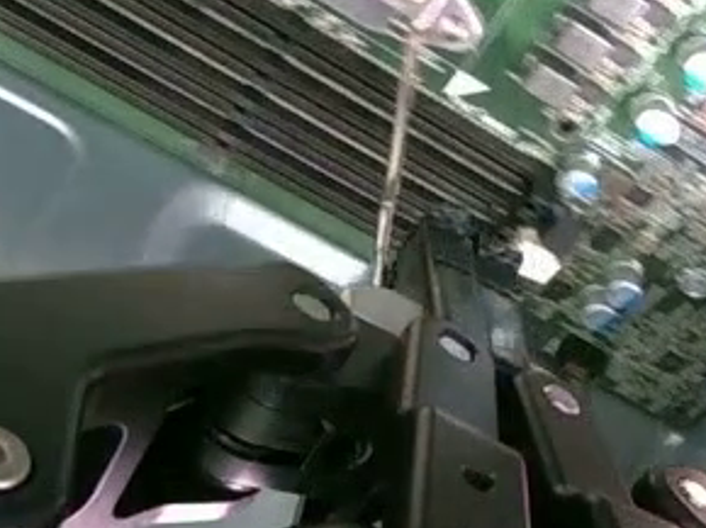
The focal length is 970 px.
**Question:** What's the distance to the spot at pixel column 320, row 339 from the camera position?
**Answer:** 10.7 cm.

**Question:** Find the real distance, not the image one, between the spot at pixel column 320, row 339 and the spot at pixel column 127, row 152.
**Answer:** 13.1 cm.

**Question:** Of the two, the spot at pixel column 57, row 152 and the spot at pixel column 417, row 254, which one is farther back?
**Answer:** The spot at pixel column 57, row 152.

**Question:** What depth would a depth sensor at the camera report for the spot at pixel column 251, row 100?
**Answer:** 21.7 cm.

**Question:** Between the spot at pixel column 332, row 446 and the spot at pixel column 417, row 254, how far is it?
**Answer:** 4.7 cm.

